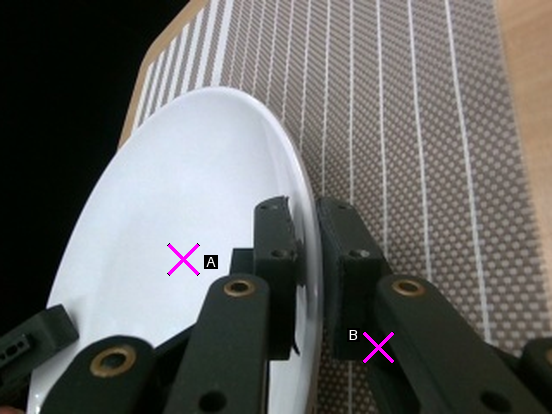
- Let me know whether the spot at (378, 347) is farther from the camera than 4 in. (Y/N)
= N.
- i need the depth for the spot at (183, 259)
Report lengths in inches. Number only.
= 7.2
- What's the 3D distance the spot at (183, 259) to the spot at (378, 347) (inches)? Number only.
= 5.1
